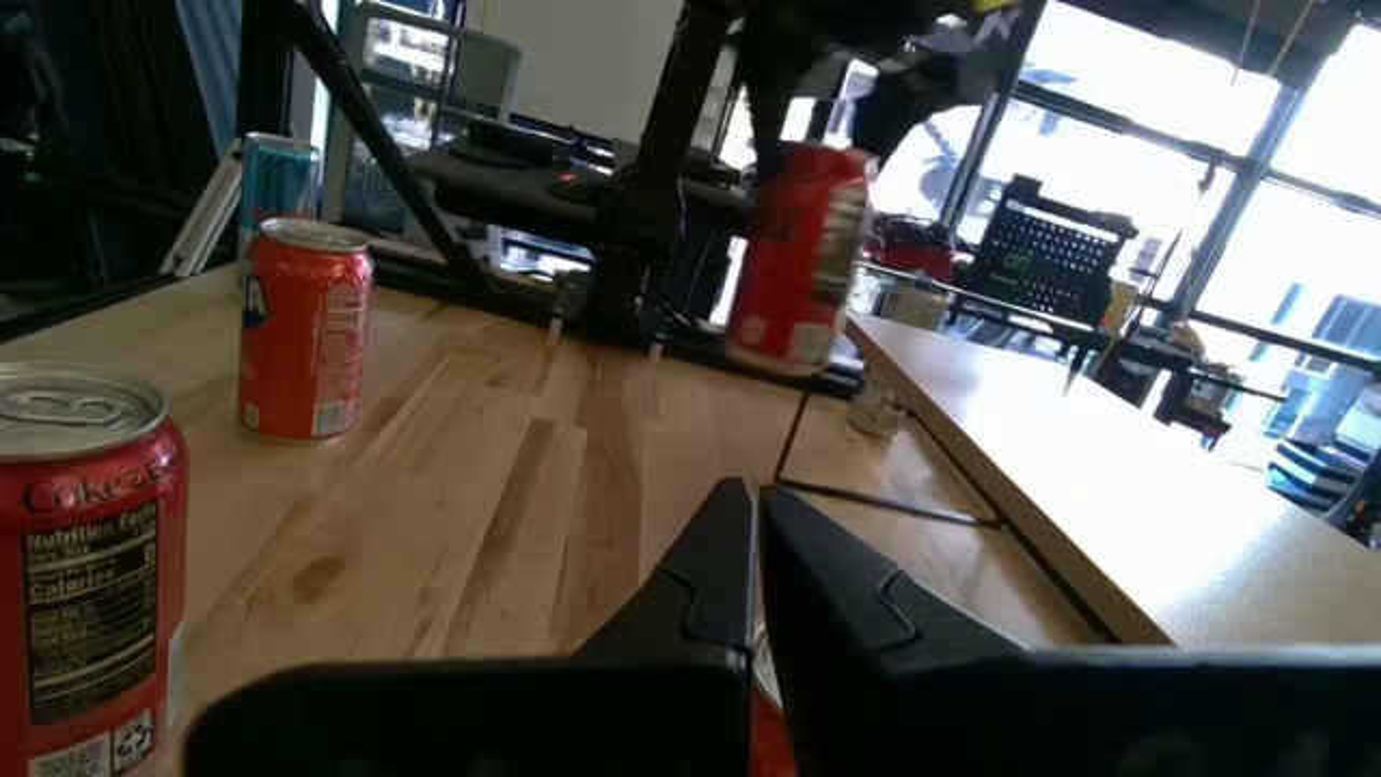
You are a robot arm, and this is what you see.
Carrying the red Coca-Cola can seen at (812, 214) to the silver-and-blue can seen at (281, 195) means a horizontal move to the left in the frame.
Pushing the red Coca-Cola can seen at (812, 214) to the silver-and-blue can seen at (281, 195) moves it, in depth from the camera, farther
